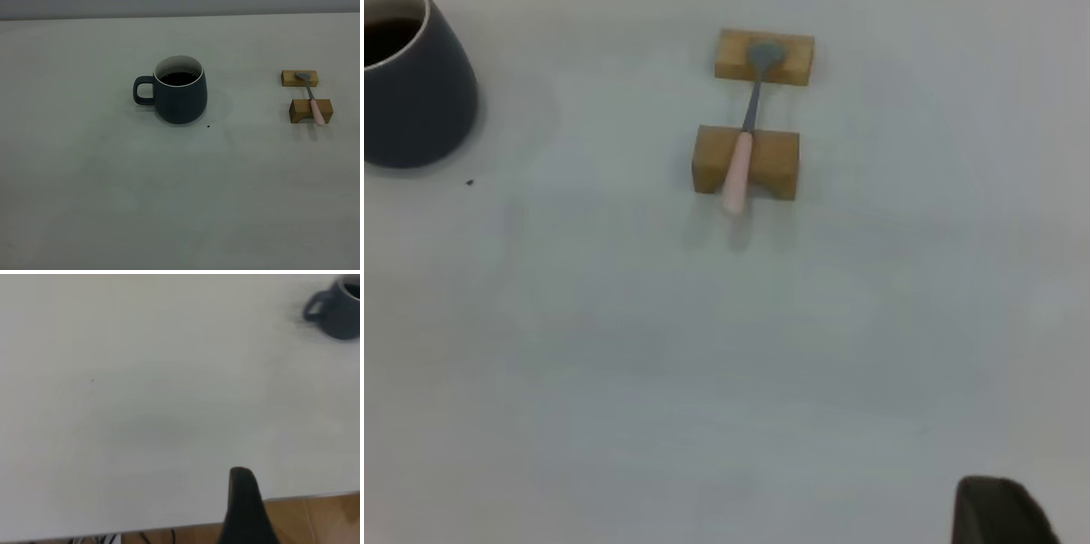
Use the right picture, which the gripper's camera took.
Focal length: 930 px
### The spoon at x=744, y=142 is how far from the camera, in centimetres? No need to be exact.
55cm

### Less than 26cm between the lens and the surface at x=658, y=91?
No

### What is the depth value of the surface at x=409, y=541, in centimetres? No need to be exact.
47cm

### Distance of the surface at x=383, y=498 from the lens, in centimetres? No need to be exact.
48cm

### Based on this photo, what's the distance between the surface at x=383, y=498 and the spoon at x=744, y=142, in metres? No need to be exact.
0.28m

